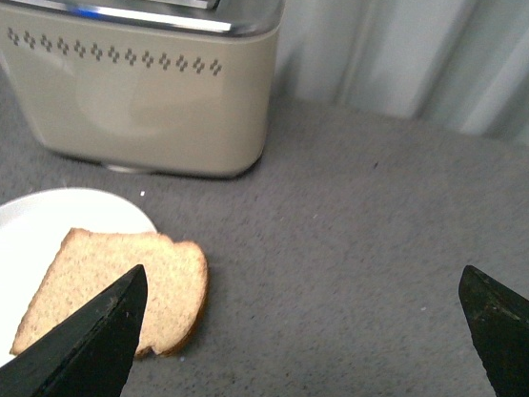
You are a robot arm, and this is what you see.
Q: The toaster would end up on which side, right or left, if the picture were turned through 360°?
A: Left.
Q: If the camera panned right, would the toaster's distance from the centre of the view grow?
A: Yes.
